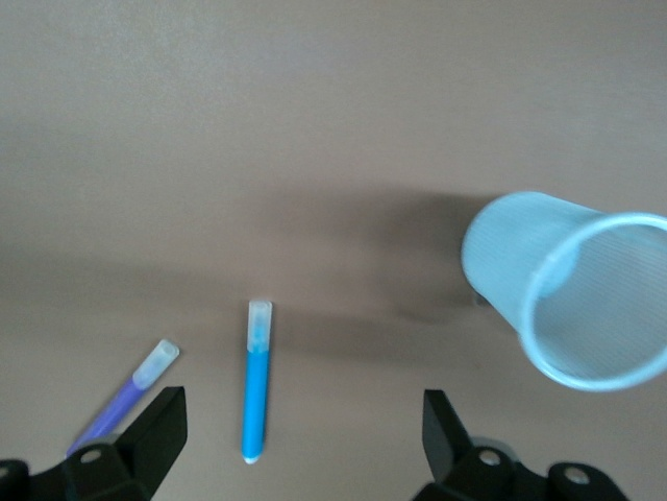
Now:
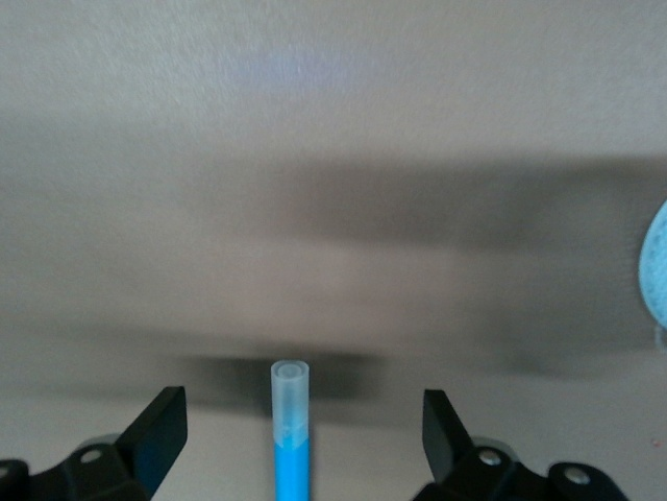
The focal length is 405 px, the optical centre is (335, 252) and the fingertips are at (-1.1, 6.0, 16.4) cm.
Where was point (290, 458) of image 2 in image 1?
[256, 361]
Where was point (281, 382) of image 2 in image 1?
[255, 310]
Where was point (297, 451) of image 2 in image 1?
[261, 356]
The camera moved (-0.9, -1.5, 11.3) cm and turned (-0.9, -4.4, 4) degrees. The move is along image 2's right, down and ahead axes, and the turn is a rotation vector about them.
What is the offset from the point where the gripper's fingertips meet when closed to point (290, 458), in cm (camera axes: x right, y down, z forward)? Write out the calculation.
Match in image 1: (256, 361)
Lens distortion: small
Without the rotation = (256, 361) rotated by (0.9, 4.4, -4) degrees = (296, 357)
Parallax in y = 357 - 458 = -101 px
Pixels from centre = 357 - 252 = 105 px
Depth = (focal length * move down - pixels from centre * move ahead) / parallax = (405 * (-1.5) - 105 * 11.3) / (-101) = (-607.5 - 1186.5) / (-101) = -1794 / (-101) = 17.8 cm
Right of the camera = (x - centre x) * depth / focal length = (290 - 335) * 17.8 / 405 = -2.0 cm
Down from the camera = (y - centre y) * depth / focal length = (458 - 252) * 17.8 / 405 = 9.1 cm
Offset = (right, down, depth) - fingertips = (-2.0, 9.1, 17.8) - (-1.1, 6.0, 16.4) = (-0.9, 3.1, 1.4) cm
Would closing now pinch that exact spot? no
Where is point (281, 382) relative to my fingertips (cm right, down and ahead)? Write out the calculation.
Match in image 1: (255, 310)
Lens distortion: small
Without the rotation = (255, 310) rotated by (0.9, 4.4, -4) degrees = (291, 307)
Parallax in y = 307 - 382 = -75 px
Pixels from centre = 307 - 252 = 55 px
Depth = (focal length * move down - pixels from centre * move ahead) / parallax = (405 * (-1.5) - 55 * 11.3) / (-75) = (-607.5 - 621.5) / (-75) = -1229 / (-75) = 16.4 cm
Right of the camera = (x - centre x) * depth / focal length = (281 - 335) * 16.4 / 405 = -2.2 cm
Down from the camera = (y - centre y) * depth / focal length = (382 - 252) * 16.4 / 405 = 5.3 cm
Offset = (right, down, depth) - fingertips = (-2.2, 5.3, 16.4) - (-1.1, 6.0, 16.4) = (-1.1, -0.7, 0.0) cm
Would closing now pinch that exact spot? yes
